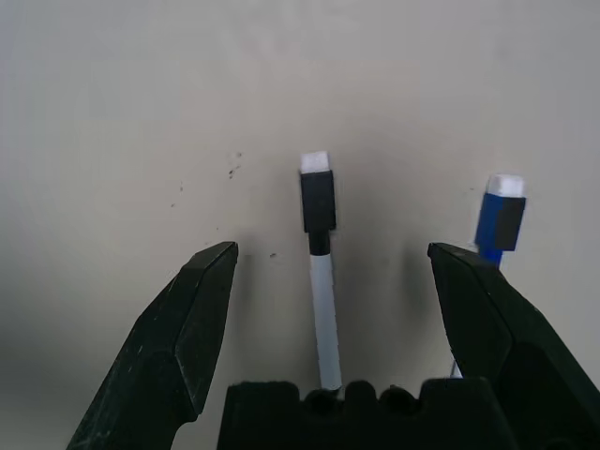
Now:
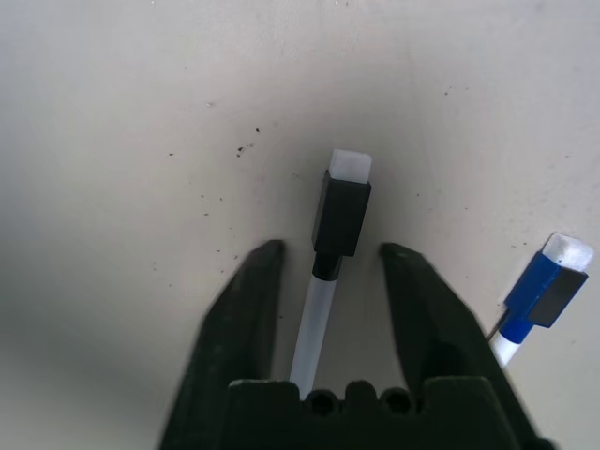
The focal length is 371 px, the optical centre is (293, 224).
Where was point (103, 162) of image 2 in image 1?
[133, 207]
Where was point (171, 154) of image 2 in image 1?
[182, 188]
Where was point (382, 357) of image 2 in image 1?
[391, 317]
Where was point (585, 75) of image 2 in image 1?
[465, 54]
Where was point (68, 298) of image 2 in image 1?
[125, 327]
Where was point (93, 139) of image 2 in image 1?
[123, 192]
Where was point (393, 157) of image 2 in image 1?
[346, 148]
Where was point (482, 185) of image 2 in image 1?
[421, 152]
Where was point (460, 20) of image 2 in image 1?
[362, 40]
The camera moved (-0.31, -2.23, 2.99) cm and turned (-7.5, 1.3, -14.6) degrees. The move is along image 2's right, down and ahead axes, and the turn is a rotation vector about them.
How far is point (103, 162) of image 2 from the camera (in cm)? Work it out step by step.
In image 1: (133, 207)
Lens distortion: small
Without the rotation = (133, 207) rotated by (7.5, -1.3, 14.6) degrees = (135, 115)
Parallax in y = 115 − 162 = -47 px
Pixels from centre = 115 − 224 = -109 px
Depth = (focal length × move down − pixels from centre × move ahead) ÷ parallax = (371 × (-2.23) − (-109) × 2.99) ÷ (-47) = (-827.33 − (-325.91)) ÷ (-47) = -501.42 ÷ (-47) = 10.7 cm
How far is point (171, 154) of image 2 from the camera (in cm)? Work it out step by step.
In image 1: (182, 188)
Lens distortion: small
Without the rotation = (182, 188) rotated by (7.5, -1.3, 14.6) degrees = (189, 109)
Parallax in y = 109 − 154 = -45 px
Pixels from centre = 109 − 224 = -115 px
Depth = (focal length × move down − pixels from centre × move ahead) ÷ parallax = (371 × (-2.23) − (-115) × 2.99) ÷ (-45) = (-827.33 − (-343.85)) ÷ (-45) = -483.48 ÷ (-45) = 10.7 cm
